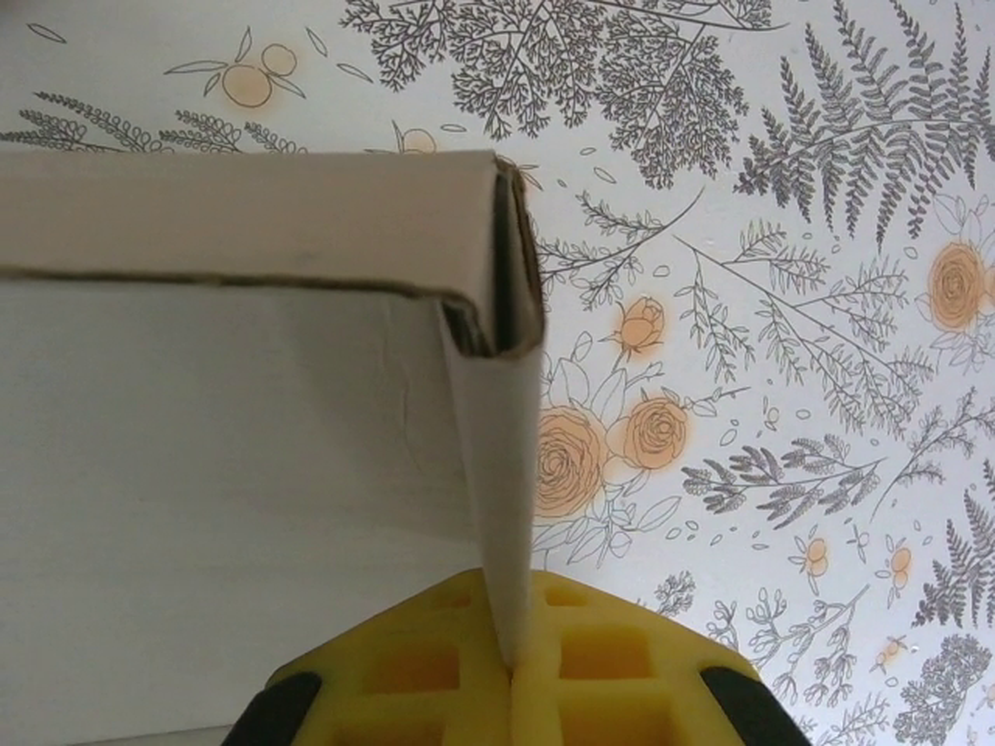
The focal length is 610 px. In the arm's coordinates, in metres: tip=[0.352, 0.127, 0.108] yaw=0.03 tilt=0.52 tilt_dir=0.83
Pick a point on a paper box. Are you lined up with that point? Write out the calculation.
Paper box: pixel (164, 535)
Where the gripper would land: (386, 474)
Offset right in the image ≈ -0.058 m
Offset up in the image ≈ -0.005 m
Image right, in the arm's axes = (cos(yaw), sin(yaw)) = (cos(0.03), sin(0.03)) = (1.000, 0.030)
Image up, in the arm's axes = (-sin(yaw), cos(yaw)) = (-0.030, 1.000)
Move = offset right * image right + offset up * image up = -0.058 * (1.000, 0.030) + (-0.005) * (-0.030, 1.000) = (-0.058, -0.007) m
Goal = tip + move = (0.352, 0.127) + (-0.058, -0.007) = (0.294, 0.120) m
Distance to move = sqrt((-0.058)^2 + (-0.007)^2) = 0.058 m
Lined up (within 0.02 m)? 0.058 >= 0.02, so no
